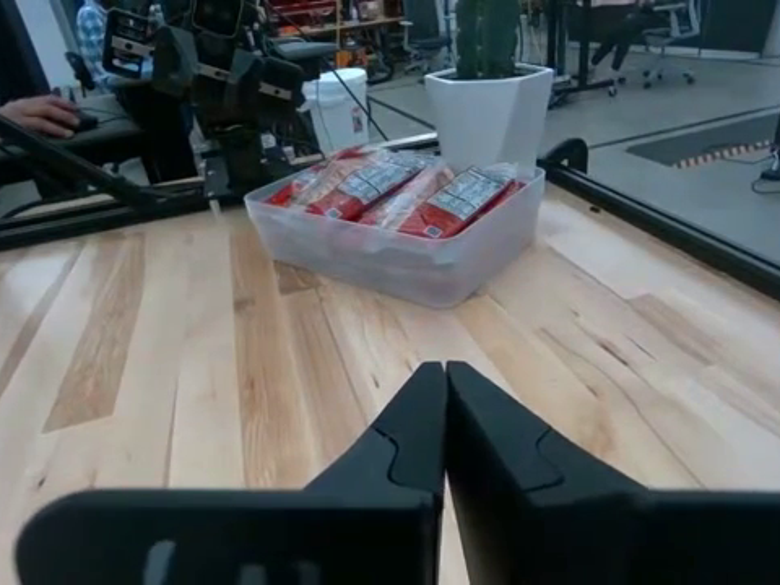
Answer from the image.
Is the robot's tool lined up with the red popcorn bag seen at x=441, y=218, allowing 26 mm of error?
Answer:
no
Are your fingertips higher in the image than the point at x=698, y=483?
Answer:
yes
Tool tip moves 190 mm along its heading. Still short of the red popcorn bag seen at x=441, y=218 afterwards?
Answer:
yes
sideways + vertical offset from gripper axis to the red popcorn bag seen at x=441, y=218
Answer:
right 24 mm, down 38 mm
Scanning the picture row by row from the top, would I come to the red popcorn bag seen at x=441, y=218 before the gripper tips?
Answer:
yes
